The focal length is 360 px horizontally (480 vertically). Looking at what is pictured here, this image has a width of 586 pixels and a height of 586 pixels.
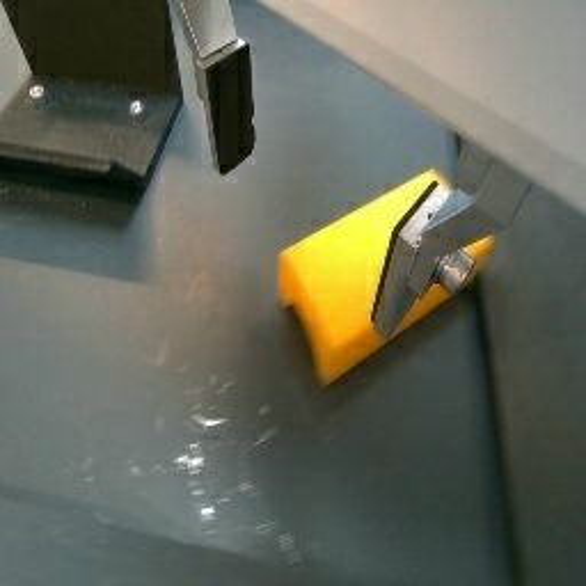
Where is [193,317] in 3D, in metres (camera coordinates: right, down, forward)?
(-0.049, 0.010, 0.189)

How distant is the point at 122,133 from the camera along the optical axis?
0.244m

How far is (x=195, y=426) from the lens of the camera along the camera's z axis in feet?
0.536

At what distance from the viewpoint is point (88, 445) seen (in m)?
0.158

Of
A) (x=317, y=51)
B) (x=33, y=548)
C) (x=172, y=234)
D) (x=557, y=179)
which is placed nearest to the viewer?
(x=557, y=179)

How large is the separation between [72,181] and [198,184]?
3.25 inches

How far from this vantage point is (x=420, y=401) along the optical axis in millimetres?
172

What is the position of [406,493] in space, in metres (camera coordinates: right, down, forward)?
(0.052, 0.065, 0.153)

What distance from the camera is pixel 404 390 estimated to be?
174 mm

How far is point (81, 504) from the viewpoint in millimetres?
147

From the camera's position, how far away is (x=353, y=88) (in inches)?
11.43

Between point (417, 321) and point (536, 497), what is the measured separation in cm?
7.7

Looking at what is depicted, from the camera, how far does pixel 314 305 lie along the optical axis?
0.527 ft

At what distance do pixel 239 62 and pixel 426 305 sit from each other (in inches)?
4.89

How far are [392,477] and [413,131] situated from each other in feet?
0.638

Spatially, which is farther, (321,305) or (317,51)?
(317,51)

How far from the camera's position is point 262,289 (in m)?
0.199

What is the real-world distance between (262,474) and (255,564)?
0.027m

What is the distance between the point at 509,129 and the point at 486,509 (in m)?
0.135

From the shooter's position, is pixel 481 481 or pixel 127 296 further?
pixel 127 296

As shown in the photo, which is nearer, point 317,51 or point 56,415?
point 56,415

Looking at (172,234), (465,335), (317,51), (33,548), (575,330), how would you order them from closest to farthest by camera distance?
1. (33,548)
2. (575,330)
3. (465,335)
4. (172,234)
5. (317,51)

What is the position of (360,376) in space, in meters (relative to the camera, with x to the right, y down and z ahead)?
(0.037, 0.031, 0.177)
